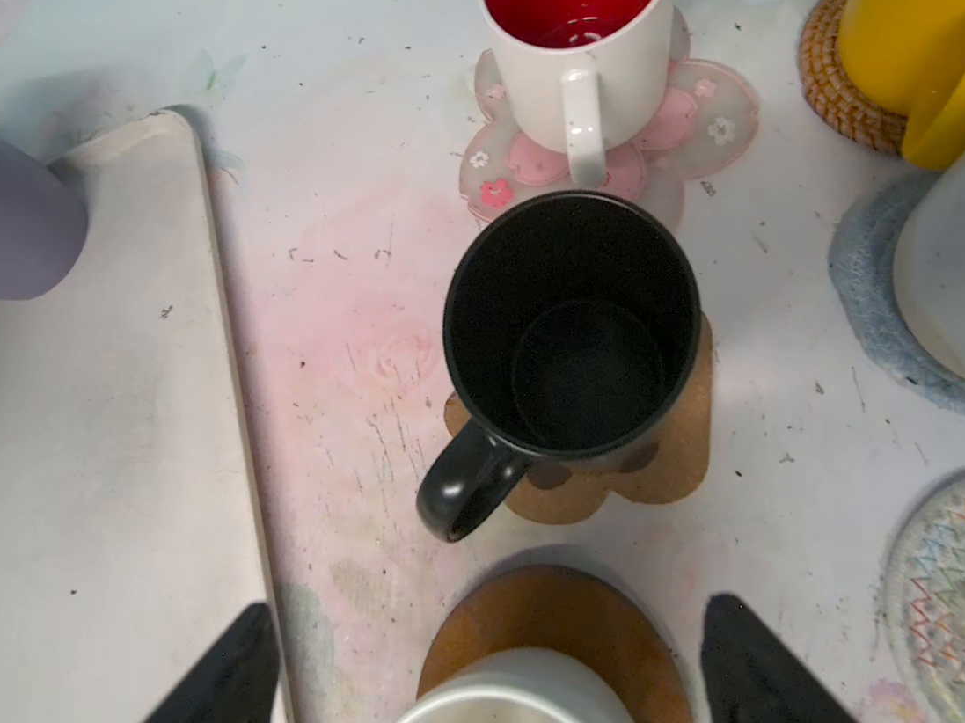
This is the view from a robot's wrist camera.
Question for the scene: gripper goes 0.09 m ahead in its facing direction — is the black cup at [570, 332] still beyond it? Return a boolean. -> True
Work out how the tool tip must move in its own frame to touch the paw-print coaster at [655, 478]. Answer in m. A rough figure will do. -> Right: 0.08 m, down: 0.10 m, forward: 0.13 m
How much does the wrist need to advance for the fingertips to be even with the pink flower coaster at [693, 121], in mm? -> 251 mm
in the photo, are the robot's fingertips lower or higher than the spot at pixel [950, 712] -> Higher
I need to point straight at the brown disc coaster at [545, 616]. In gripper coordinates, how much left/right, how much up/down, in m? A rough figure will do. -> Right: 0.03 m, down: 0.14 m
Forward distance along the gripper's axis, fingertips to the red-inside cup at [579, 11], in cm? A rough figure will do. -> 28 cm
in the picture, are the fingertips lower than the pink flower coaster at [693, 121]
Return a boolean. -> True
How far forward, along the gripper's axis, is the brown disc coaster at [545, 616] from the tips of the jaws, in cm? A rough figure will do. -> 10 cm
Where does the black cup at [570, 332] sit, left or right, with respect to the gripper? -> Right
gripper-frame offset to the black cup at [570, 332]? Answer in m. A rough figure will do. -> Right: 0.04 m, down: 0.06 m, forward: 0.18 m
